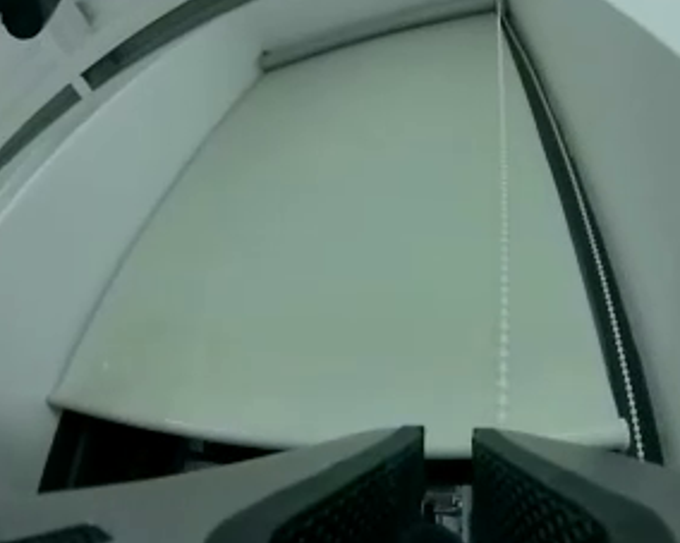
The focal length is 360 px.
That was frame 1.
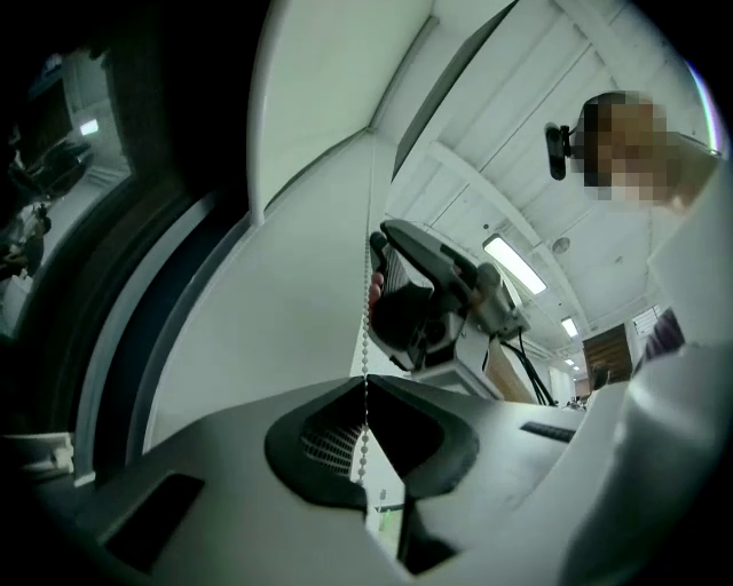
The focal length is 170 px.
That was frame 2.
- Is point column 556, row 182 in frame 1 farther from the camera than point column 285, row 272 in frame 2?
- yes
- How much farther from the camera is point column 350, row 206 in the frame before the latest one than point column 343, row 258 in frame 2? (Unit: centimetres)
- 20 cm
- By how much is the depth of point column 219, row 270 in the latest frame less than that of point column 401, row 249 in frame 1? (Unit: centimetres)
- 22 cm
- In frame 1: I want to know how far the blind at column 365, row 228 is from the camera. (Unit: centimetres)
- 47 cm
